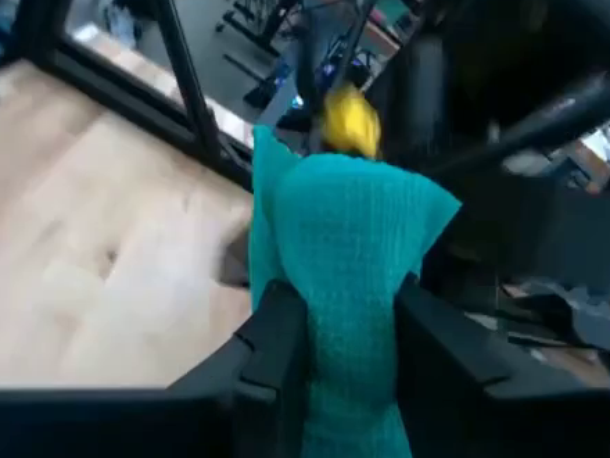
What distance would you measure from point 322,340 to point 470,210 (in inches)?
4.09

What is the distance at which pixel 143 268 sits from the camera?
386 millimetres

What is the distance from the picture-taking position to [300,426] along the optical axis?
0.264 ft

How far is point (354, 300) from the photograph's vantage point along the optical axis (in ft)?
0.295

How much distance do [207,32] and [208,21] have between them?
0.231 m

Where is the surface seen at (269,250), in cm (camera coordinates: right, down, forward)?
(-0.8, 0.5, 10.1)

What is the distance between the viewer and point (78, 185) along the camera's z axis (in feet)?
1.328

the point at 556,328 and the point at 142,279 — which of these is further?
the point at 142,279

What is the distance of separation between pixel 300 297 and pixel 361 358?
0.017 m

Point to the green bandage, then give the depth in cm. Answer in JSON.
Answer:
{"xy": [343, 267], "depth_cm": 9.1}

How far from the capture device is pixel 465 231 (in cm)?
17.0

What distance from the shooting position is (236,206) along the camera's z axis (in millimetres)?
540

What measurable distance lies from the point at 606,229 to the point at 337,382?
11.3cm

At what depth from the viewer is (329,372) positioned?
89 millimetres

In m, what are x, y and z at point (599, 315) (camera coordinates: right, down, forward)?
(0.135, 0.040, 0.207)

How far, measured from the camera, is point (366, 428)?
0.090 meters

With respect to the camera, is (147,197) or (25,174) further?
(147,197)

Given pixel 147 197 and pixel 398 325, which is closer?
pixel 398 325
